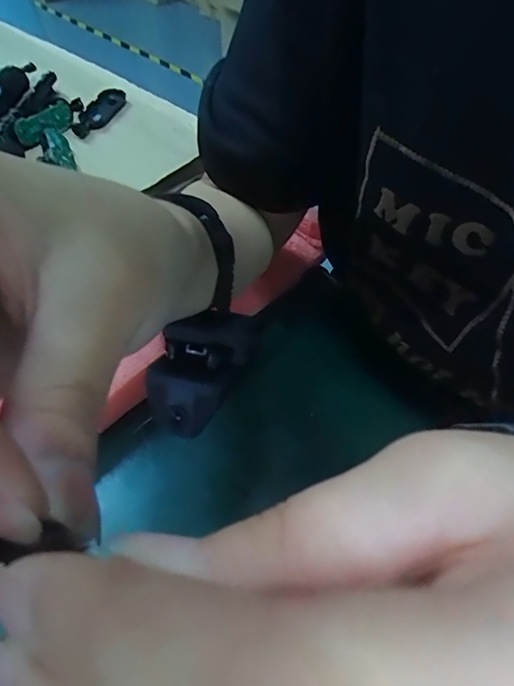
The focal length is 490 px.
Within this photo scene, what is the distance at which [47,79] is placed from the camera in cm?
34.4

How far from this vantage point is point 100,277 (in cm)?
9.6

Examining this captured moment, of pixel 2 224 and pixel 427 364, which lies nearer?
pixel 2 224

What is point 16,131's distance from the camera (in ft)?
1.024

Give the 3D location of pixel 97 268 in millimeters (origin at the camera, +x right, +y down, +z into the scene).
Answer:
(-31, -15, 96)

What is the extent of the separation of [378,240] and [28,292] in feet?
0.654

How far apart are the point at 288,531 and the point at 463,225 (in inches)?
7.47

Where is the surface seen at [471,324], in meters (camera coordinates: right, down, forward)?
(0.106, -0.009, 0.240)

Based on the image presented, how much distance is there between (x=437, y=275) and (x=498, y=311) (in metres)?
0.033

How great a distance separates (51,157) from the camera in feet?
0.969

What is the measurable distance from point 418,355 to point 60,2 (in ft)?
7.881

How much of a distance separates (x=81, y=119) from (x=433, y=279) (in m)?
0.262

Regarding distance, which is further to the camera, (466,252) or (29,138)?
(29,138)

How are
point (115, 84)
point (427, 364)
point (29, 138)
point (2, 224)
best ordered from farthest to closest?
point (115, 84) → point (29, 138) → point (427, 364) → point (2, 224)

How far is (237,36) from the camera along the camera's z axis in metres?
0.261

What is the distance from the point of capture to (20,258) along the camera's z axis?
92mm

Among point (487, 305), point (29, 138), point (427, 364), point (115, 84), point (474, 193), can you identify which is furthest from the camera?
point (115, 84)

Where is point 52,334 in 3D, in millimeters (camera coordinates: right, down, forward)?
(-37, -2, 88)

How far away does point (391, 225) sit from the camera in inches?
9.37

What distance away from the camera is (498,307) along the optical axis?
22.9 cm

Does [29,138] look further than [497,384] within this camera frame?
Yes

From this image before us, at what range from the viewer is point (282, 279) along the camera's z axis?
378 millimetres

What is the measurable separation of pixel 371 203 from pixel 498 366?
0.330 ft
